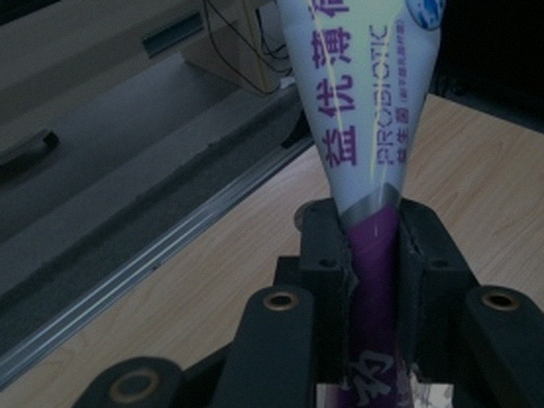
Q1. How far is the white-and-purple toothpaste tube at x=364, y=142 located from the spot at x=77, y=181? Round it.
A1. The 3D distance between the white-and-purple toothpaste tube at x=364, y=142 and the spot at x=77, y=181 comes to 66 inches.

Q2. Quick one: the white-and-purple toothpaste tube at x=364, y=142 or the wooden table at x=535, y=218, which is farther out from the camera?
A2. Of the wooden table at x=535, y=218 and the white-and-purple toothpaste tube at x=364, y=142, the more distant from the viewpoint is the wooden table.

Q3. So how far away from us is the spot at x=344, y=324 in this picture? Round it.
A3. The spot at x=344, y=324 sits 3 inches from the camera.

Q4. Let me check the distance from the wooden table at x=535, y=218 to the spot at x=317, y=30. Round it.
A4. The actual distance between the wooden table at x=535, y=218 and the spot at x=317, y=30 is close to 15 inches.

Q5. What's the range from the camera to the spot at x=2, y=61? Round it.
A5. Along the camera's viewing axis, the spot at x=2, y=61 is 45 inches out.

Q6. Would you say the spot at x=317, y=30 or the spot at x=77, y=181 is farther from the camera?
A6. Between the spot at x=77, y=181 and the spot at x=317, y=30, the one that lies farther from the camera is the spot at x=77, y=181.

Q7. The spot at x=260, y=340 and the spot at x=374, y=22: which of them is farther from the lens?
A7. Ranking the spot at x=260, y=340 and the spot at x=374, y=22 by depth, the farther comes out as the spot at x=374, y=22.

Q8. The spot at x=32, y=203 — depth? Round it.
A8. Along the camera's viewing axis, the spot at x=32, y=203 is 62 inches out.

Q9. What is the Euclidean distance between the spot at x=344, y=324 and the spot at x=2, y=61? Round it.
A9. Measured in 3D, the distance from the spot at x=344, y=324 to the spot at x=2, y=61 is 52 inches.

